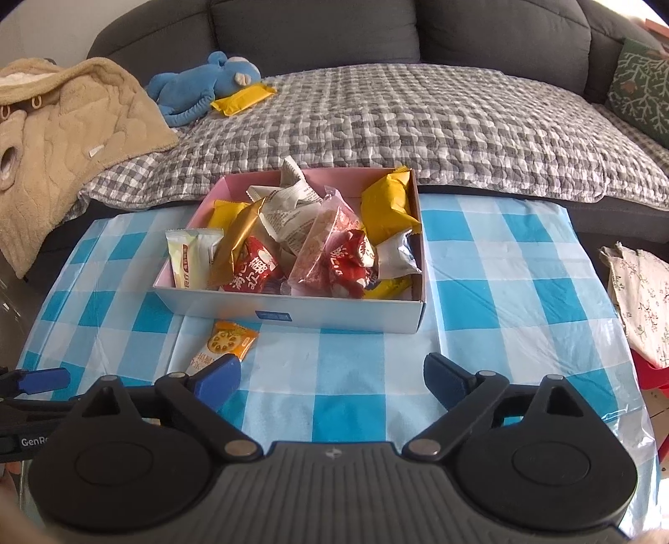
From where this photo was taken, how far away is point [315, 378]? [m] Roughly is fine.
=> 0.25 m from the camera.
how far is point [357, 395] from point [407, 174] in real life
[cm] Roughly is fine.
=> Close to 25 cm.
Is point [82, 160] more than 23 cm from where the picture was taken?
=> yes
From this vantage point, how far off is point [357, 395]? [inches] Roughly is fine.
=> The depth is 9 in.
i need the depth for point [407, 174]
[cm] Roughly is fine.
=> It's roughly 34 cm from the lens.
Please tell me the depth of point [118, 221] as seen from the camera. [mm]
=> I'd estimate 437 mm.
